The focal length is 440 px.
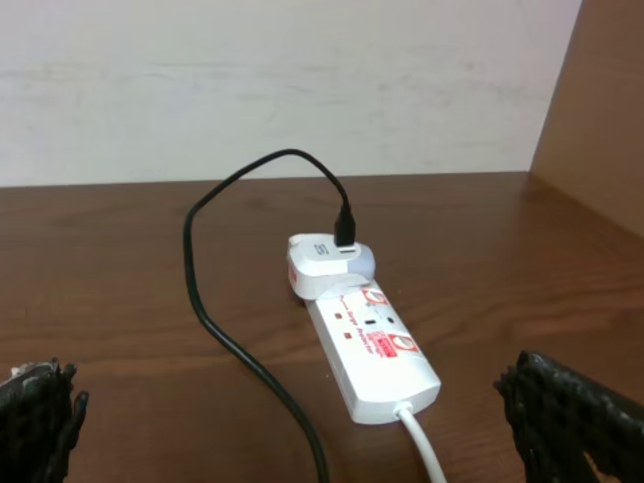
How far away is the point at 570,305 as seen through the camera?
1.417 feet

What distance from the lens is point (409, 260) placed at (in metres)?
0.475

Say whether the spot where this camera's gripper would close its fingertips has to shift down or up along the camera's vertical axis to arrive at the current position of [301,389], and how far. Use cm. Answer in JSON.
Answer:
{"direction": "down", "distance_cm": 6.9}

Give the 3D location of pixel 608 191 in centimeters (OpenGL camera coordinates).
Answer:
(38.0, 6.7, -61.7)

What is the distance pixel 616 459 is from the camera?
0.067 metres

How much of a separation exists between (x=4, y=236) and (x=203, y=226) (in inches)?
8.35

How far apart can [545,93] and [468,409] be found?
0.566 meters

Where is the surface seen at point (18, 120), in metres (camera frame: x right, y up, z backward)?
(-0.374, 0.150, -0.497)

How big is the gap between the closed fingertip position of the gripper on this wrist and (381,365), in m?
0.219

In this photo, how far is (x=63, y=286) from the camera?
37.4 cm

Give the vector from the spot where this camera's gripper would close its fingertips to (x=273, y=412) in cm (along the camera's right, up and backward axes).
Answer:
(-2.3, -7.8, -19.0)

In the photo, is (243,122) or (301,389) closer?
(301,389)

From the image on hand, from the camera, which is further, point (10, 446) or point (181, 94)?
point (181, 94)

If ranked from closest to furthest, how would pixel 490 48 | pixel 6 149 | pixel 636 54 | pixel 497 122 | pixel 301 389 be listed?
pixel 301 389 < pixel 6 149 < pixel 636 54 < pixel 490 48 < pixel 497 122

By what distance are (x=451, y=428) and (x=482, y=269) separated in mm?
220

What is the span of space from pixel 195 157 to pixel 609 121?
55.4cm

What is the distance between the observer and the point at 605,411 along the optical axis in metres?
0.070

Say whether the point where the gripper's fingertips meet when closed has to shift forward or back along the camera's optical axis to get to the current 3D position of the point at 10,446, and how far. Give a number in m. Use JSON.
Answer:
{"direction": "back", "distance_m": 0.024}

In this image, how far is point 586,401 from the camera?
73 millimetres

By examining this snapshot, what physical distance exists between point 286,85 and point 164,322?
364mm

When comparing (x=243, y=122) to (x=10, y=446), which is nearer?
(x=10, y=446)

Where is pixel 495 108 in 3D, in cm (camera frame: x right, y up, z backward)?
(26.0, 20.2, -68.2)

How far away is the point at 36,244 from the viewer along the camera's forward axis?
0.428 meters

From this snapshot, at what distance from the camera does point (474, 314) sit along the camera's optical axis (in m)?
0.405

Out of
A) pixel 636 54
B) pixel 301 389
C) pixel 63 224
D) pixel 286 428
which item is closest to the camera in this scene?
pixel 286 428

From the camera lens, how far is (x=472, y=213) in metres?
0.591

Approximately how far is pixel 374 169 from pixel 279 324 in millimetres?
383
